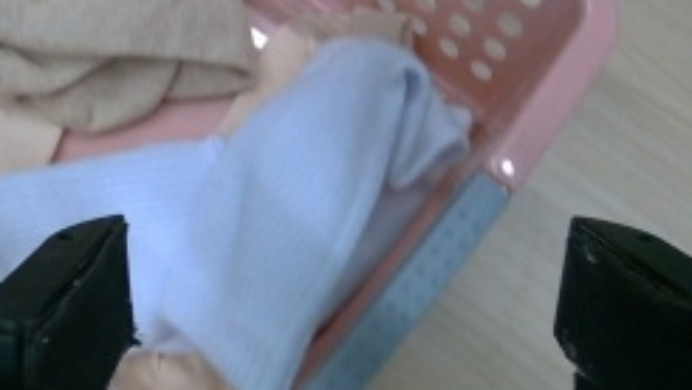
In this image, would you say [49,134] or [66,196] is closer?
[66,196]

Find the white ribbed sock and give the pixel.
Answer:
(244,227)

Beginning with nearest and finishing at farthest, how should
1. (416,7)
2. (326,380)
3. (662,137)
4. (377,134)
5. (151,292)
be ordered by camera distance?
1. (326,380)
2. (377,134)
3. (151,292)
4. (416,7)
5. (662,137)

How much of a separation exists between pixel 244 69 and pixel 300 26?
3.5cm

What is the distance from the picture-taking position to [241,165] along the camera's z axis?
19.8 centimetres

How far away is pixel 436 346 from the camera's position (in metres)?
0.23

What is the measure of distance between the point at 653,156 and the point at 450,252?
0.468ft

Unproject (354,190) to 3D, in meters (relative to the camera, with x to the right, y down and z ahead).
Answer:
(0.002, -0.001, 0.179)

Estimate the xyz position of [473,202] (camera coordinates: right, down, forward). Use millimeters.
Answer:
(32, 2, 161)

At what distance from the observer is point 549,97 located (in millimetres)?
169

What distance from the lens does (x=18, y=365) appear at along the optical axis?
0.06 m

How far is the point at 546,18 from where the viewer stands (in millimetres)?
195

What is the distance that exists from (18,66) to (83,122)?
31 mm

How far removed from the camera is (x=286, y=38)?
0.836 ft

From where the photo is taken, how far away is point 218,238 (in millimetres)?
199

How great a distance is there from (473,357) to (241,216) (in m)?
0.10

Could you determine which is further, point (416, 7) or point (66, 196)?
point (416, 7)

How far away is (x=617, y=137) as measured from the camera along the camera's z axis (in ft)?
0.85
